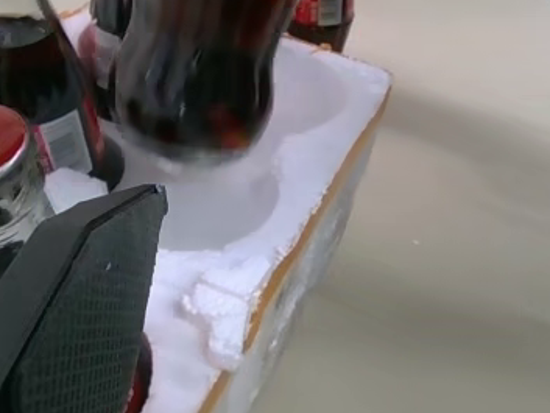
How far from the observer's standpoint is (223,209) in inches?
9.86

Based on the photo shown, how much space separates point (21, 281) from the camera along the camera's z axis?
0.07 m

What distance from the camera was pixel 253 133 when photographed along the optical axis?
21.9 centimetres

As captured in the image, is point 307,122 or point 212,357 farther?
point 307,122

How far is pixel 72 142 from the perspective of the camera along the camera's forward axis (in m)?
0.26

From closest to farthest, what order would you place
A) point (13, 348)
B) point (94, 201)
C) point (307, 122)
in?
point (13, 348), point (94, 201), point (307, 122)

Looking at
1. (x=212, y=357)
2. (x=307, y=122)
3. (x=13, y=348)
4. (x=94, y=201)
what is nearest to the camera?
(x=13, y=348)

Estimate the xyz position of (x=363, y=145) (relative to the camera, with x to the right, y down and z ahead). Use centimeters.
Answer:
(4.3, -3.0, 29.4)

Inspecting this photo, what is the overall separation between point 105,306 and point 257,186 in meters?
0.18

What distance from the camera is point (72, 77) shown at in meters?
0.25

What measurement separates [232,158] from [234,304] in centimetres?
5.3

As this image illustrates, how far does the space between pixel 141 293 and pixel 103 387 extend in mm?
18

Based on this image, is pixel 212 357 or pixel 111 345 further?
pixel 212 357

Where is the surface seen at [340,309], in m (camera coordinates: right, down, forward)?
(0.035, 0.054, 0.327)

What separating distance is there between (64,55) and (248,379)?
15.2 cm

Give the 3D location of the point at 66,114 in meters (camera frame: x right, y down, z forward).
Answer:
(-0.084, -0.037, 0.251)

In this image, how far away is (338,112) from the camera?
11.38 inches

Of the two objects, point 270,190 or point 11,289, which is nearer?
point 11,289

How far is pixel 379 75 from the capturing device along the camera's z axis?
307mm

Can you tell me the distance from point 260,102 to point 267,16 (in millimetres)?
35

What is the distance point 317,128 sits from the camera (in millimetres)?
282

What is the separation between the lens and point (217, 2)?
17.7cm

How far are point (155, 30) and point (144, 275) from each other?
120 millimetres
